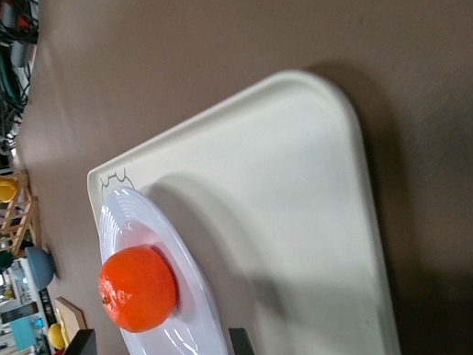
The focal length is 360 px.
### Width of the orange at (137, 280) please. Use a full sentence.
To grasp the orange at (137, 280), the gripper must open about 2.5 in.

